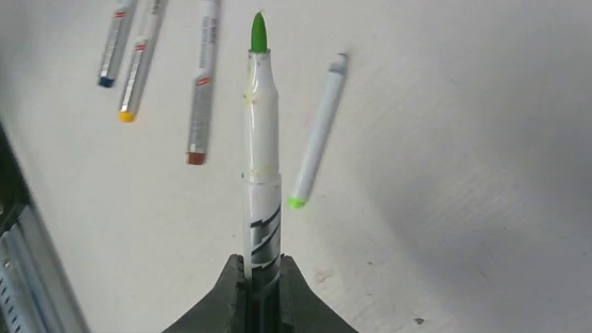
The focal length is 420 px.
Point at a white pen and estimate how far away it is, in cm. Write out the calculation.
Position in the image: (322, 122)
Endpoints: (296, 207), (343, 54)
Size in the image = √((343 − 296)² + (207 − 54)²) = 160 px
Physical size ≈ 8.2 cm
Distance = focal length × physical size / size in the image = 420 × 8.2 / 160 = 21.5 cm
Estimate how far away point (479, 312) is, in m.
0.18
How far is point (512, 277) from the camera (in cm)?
17.3
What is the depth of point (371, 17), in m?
0.20
